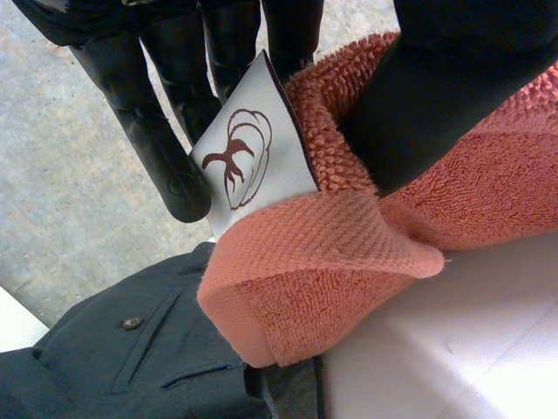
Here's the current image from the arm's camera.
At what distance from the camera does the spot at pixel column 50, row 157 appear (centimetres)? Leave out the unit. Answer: 56.6
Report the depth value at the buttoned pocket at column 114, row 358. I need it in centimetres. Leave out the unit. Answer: 25.1
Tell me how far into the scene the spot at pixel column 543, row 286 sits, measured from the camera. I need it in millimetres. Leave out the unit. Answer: 188
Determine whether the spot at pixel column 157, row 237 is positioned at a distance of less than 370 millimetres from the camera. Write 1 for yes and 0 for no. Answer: 0
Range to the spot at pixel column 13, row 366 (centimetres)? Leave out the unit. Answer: 23.3
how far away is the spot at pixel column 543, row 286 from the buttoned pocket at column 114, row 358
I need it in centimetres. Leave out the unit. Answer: 28.4
